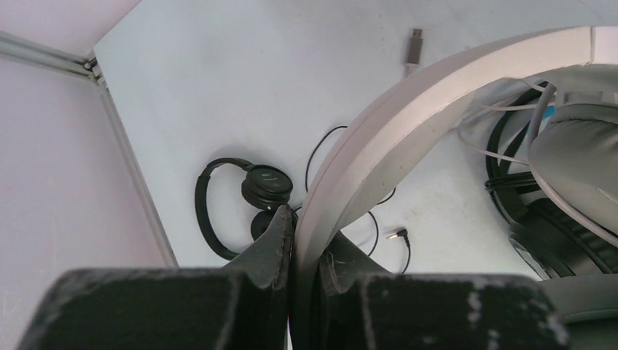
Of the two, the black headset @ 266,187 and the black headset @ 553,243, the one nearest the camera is the black headset @ 553,243.
